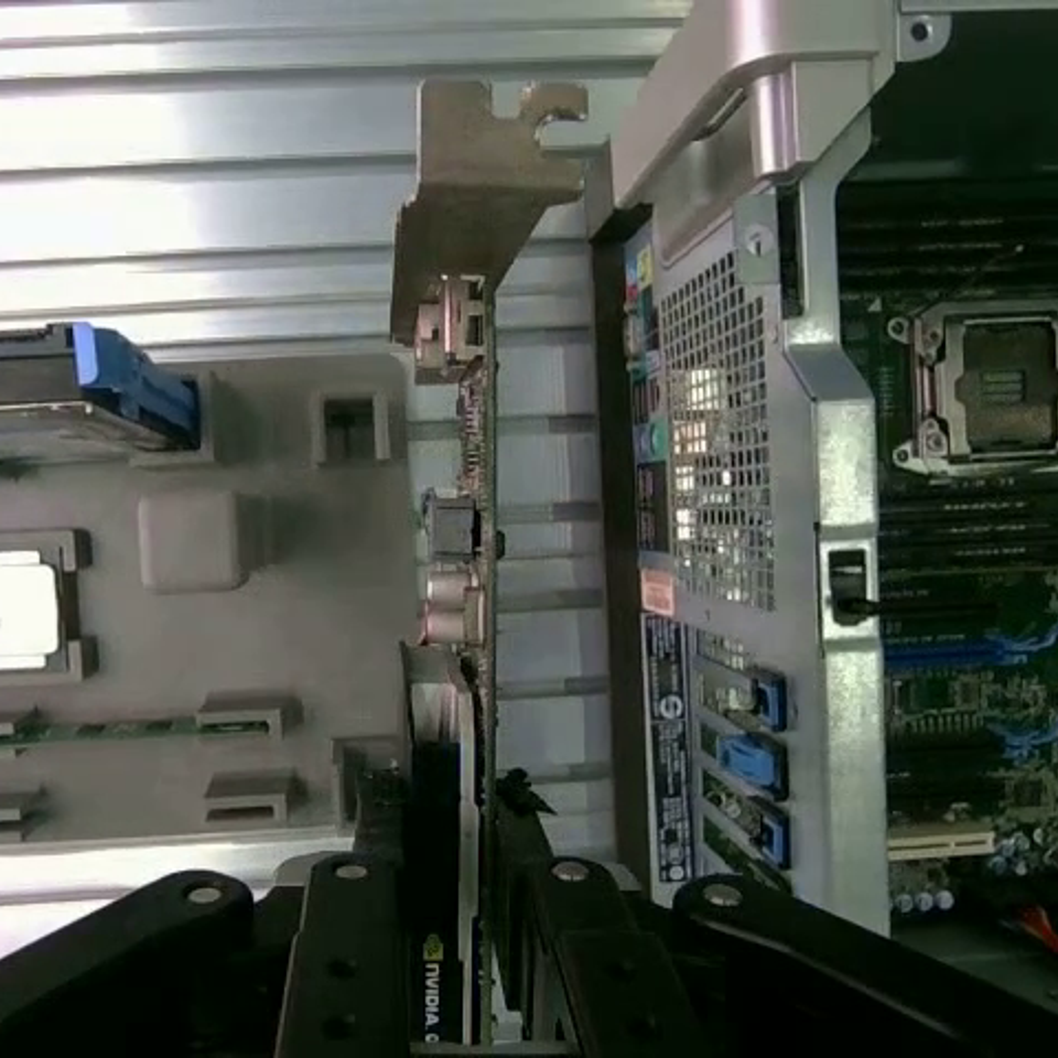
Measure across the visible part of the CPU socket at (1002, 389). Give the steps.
Real span ≈ 7.3 cm
Edge pixels: (1000, 303), (1004, 471)
Span in pixels = √((1004 − 1000)² + (471 − 303)²) = 168 px
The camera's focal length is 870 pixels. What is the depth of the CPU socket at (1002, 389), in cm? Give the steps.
Depth = focal length × real span / span in pixels = 870 × 7.3 / 168 = 37.8 cm
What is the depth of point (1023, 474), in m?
0.379
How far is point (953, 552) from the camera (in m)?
0.378
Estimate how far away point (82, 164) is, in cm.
38.2
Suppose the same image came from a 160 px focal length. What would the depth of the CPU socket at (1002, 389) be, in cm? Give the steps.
Depth = focal length × real span / span in pixels = 160 × 7.3 / 168 = 7.0 cm
